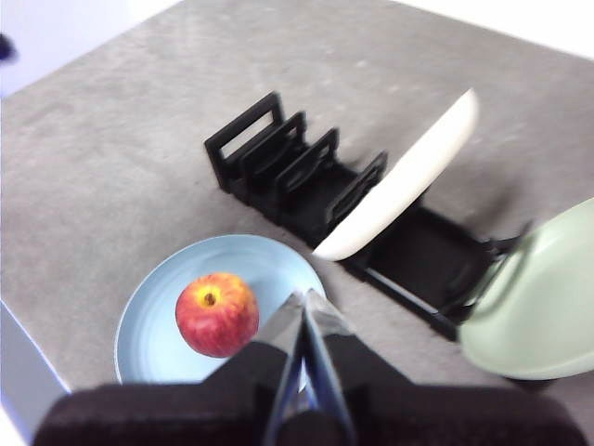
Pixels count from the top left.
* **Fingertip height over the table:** 26.7 centimetres
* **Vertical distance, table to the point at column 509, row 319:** 3.0 centimetres
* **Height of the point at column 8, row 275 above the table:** 0.0 centimetres
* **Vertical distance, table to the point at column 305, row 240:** 0.0 centimetres
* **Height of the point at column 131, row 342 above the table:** 1.6 centimetres
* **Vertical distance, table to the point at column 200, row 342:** 5.5 centimetres
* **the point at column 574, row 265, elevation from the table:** 6.0 centimetres
